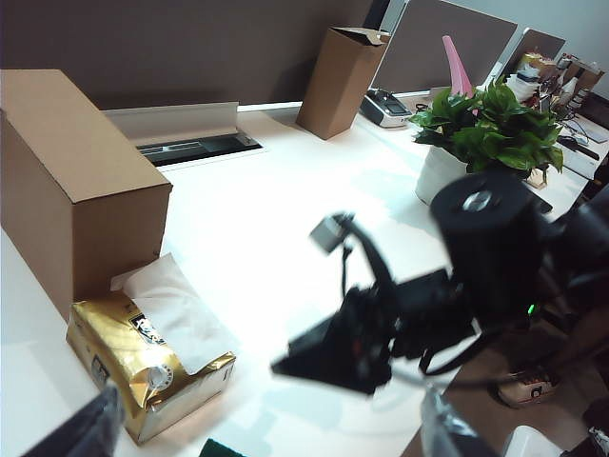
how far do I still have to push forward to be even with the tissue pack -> 0.22 metres
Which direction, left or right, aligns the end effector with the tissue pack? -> left
